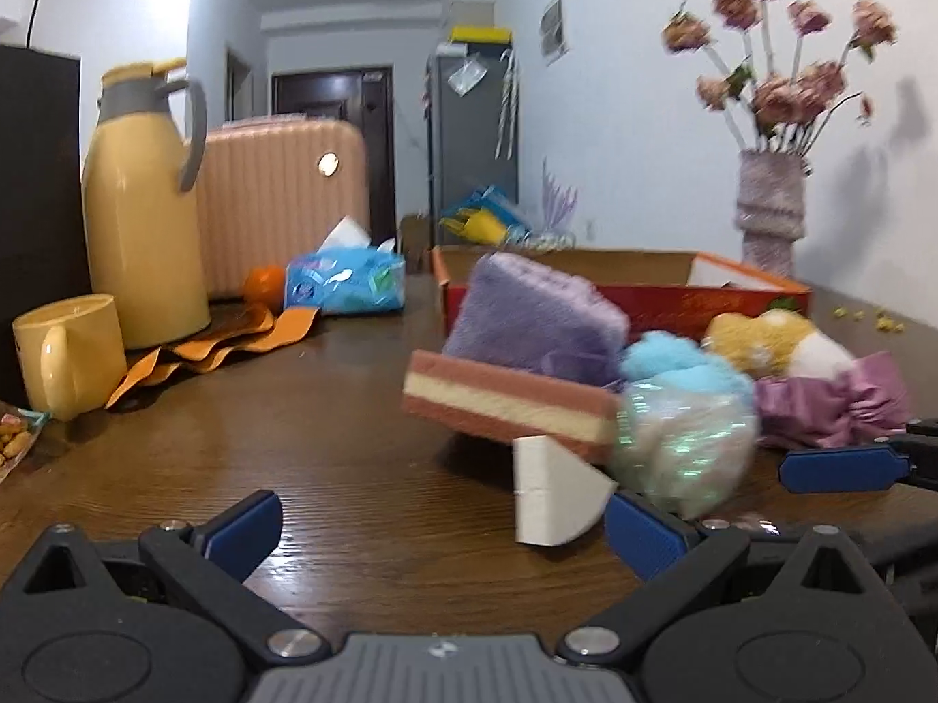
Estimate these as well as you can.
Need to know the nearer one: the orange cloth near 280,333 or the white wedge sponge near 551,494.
the white wedge sponge
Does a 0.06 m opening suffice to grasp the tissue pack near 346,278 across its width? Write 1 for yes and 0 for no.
0
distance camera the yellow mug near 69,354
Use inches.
11.6 in
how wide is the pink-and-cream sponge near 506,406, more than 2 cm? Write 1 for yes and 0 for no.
1
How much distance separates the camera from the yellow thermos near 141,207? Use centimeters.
43.2 cm
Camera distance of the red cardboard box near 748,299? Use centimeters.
36.2 cm
